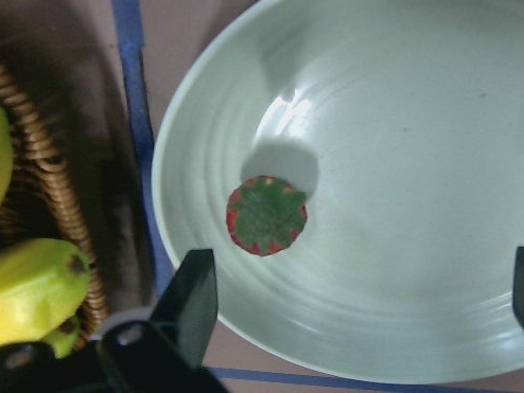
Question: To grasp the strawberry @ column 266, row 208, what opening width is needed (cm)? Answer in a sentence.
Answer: The strawberry @ column 266, row 208 is approximately 3.1 cm in width.

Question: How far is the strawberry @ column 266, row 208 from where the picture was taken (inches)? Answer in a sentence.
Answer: From the viewpoint of this photo, the strawberry @ column 266, row 208 is 7.4 in away.

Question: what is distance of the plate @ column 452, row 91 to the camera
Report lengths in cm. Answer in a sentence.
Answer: The plate @ column 452, row 91 is at a depth of 17.1 cm.

